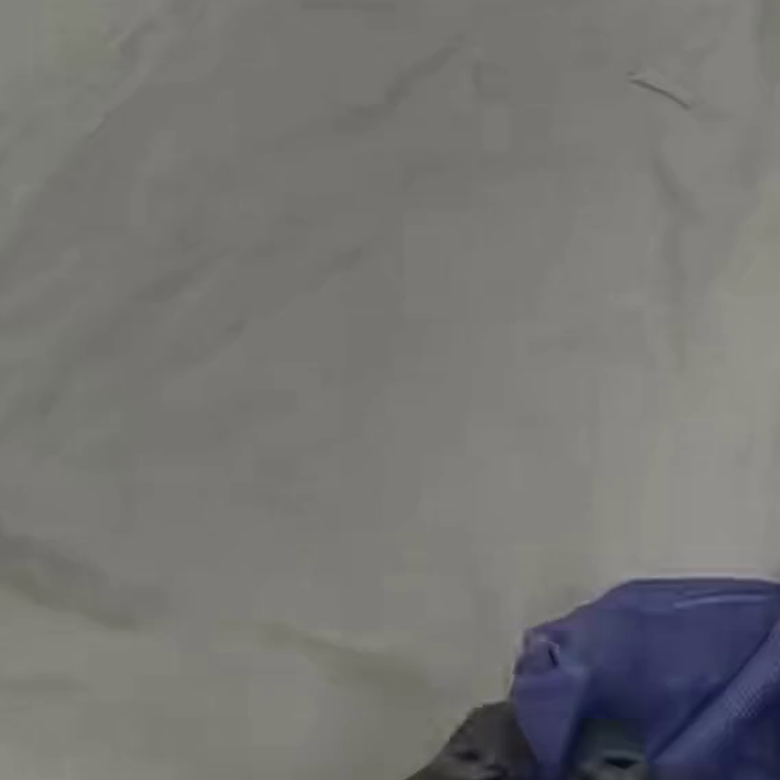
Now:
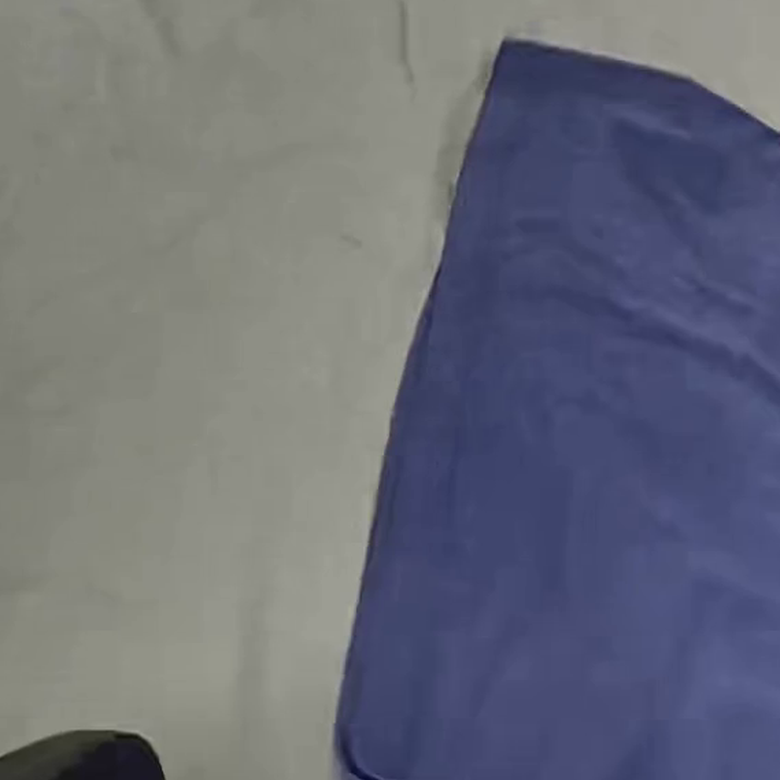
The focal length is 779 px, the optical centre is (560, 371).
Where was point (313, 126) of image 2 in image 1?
out of view
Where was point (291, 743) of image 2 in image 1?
out of view
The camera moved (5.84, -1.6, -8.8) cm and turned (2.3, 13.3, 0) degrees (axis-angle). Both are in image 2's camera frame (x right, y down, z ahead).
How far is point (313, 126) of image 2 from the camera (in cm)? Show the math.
In image 1: out of view, so can't triangulate
Depth by eye: about 31.2 cm
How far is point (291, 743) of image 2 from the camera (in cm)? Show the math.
In image 1: out of view, so can't triangulate
Depth by eye: about 19.2 cm
